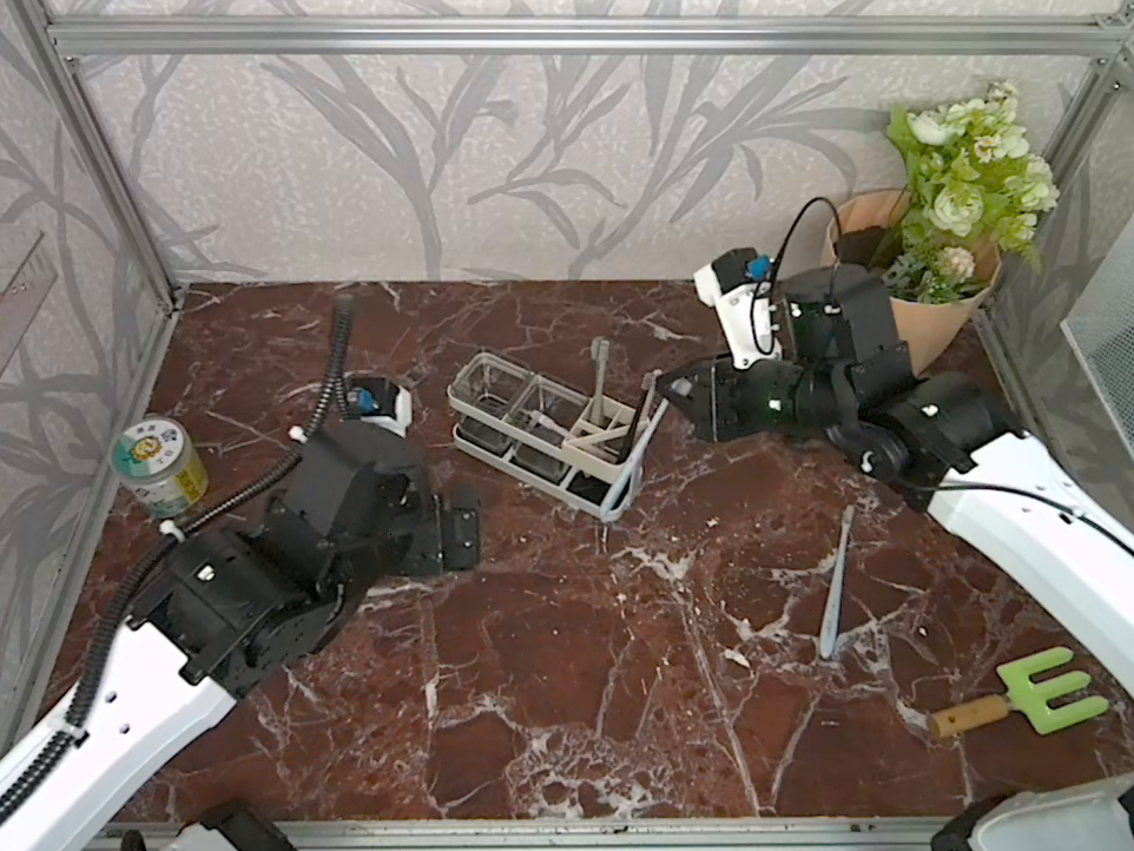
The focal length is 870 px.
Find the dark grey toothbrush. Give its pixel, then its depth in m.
(600, 345), 0.918 m
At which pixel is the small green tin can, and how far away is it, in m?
(156, 461), 0.950 m
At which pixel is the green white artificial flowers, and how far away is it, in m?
(978, 197), 0.935 m
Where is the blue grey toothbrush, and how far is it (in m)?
(830, 628), 0.907 m
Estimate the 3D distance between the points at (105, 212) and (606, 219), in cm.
65.6
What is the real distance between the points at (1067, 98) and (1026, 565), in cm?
78.5
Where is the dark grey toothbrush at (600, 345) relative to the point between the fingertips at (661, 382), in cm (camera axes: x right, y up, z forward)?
-4.4, 3.5, 15.2
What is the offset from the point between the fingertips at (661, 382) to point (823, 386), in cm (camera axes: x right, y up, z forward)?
9.4, 0.1, -14.8
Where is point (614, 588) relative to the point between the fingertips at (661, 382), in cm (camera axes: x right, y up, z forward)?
-2.6, -22.8, 17.8
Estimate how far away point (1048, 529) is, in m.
0.483
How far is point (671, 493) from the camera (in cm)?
102.2
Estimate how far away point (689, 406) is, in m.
0.727
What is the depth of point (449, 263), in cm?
124.7
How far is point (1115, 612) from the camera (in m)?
0.453
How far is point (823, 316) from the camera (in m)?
0.578
